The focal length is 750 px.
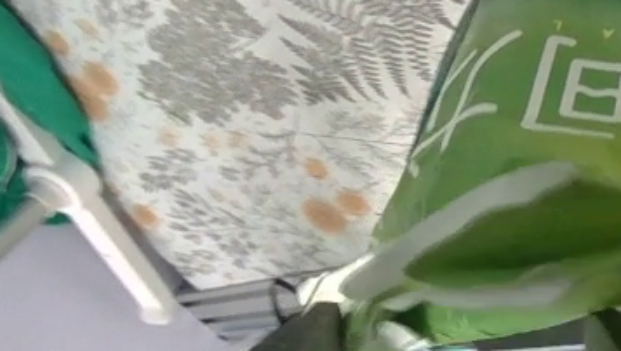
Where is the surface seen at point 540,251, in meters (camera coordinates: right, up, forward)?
(0.042, -0.014, 0.132)

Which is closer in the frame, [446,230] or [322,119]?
[446,230]

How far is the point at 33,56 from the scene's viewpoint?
24.90 inches

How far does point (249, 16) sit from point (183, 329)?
0.477 meters

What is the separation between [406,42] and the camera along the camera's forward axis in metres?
0.450

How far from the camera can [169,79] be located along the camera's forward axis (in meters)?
0.594

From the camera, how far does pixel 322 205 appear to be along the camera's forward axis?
0.610m

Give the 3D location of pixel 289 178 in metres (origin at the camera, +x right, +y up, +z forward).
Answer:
(-0.014, -0.003, 0.607)

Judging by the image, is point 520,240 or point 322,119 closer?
point 520,240

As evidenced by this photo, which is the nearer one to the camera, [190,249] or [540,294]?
[540,294]

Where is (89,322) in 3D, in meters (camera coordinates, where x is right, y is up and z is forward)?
(-0.219, -0.151, 0.817)

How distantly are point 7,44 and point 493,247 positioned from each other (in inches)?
22.06

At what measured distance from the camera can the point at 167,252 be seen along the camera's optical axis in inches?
31.60

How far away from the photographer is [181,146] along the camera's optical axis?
649mm

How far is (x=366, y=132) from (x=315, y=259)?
0.184 m

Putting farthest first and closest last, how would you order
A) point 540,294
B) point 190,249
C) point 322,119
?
point 190,249
point 322,119
point 540,294

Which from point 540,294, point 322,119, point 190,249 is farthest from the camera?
point 190,249

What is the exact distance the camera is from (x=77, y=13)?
593 millimetres

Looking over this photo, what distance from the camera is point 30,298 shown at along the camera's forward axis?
2.585ft

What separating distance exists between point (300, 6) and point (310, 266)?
0.924 feet

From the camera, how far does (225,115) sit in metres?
0.589

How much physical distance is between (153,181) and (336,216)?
0.618 feet

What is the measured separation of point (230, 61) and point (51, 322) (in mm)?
390
